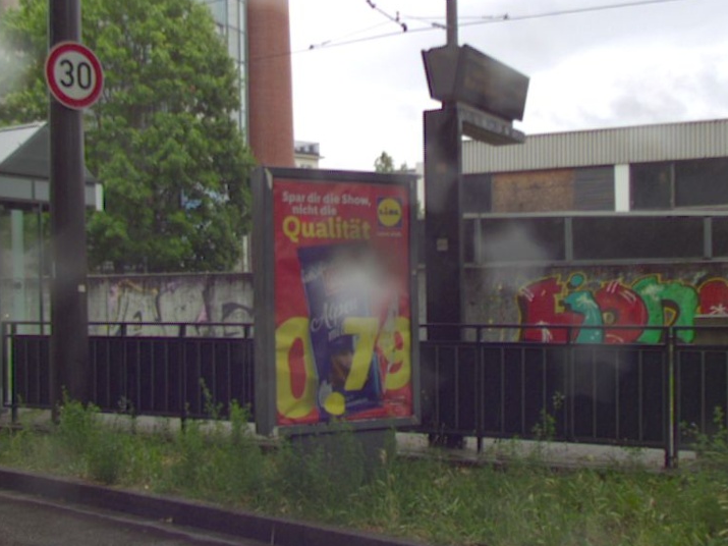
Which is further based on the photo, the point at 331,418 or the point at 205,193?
the point at 205,193

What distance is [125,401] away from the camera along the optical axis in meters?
9.38

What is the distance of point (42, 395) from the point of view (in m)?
9.92

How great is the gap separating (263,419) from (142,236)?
2615 cm

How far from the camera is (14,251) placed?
418 inches

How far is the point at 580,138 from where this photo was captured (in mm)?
23794

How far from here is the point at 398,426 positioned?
6.80m

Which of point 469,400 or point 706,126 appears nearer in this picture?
point 469,400

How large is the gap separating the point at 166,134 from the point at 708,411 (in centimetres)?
2629

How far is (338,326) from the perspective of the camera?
24.2 ft

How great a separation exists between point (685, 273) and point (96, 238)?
19.1 meters

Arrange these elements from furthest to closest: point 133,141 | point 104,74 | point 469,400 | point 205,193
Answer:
point 205,193, point 133,141, point 104,74, point 469,400

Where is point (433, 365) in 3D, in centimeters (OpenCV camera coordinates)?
(53, 71, 804)

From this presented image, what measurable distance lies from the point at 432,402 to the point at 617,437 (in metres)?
1.40

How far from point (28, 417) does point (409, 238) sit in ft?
12.2

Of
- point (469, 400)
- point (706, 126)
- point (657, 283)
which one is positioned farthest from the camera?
point (706, 126)

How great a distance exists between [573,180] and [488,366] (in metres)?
16.7

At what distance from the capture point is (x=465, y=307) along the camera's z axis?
8119 mm

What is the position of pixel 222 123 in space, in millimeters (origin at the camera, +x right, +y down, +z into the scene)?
(-4569, -4652, 32420)

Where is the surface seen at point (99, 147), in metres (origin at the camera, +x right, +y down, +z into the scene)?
(-9.33, -4.28, 35.23)

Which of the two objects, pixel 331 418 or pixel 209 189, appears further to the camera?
pixel 209 189

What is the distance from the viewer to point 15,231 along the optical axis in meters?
10.6

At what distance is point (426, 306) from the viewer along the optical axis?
26.1 feet
